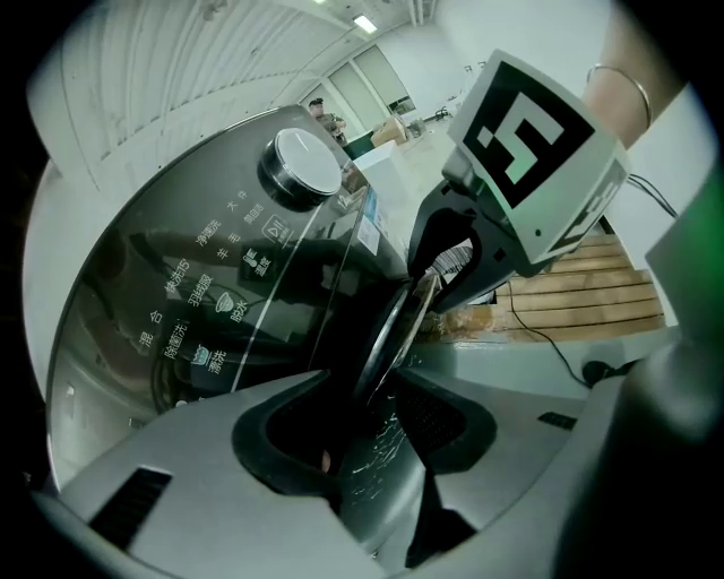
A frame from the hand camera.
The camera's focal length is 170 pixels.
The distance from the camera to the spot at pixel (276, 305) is 10 centimetres.
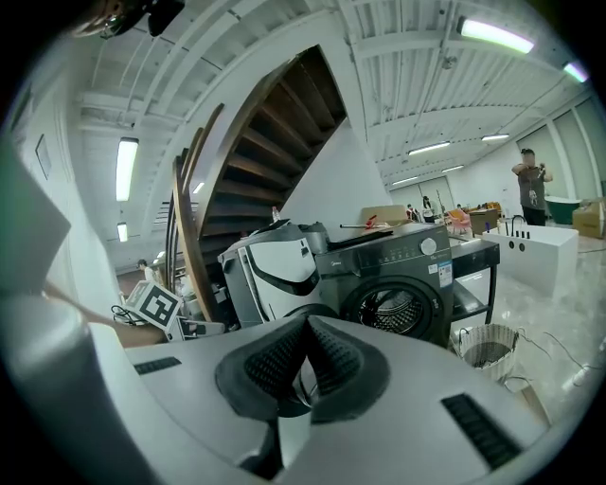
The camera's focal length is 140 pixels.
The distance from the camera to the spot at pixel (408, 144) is 317 centimetres.
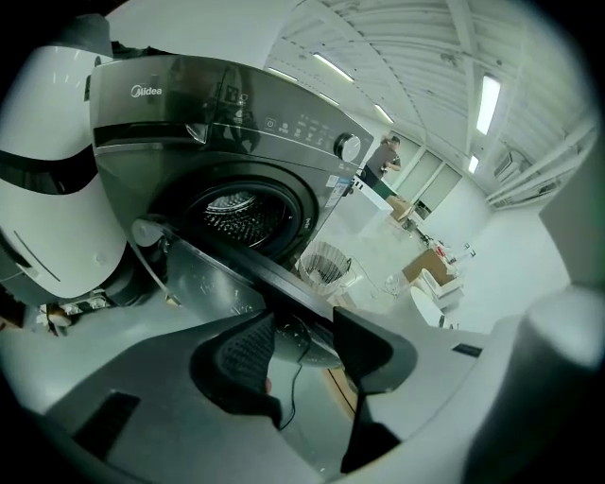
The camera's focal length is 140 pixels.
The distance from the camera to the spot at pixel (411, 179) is 453 centimetres.
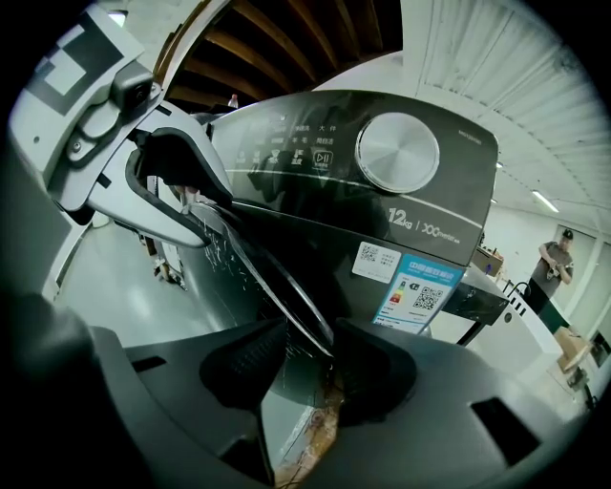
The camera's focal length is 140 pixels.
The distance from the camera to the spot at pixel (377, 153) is 10 centimetres.
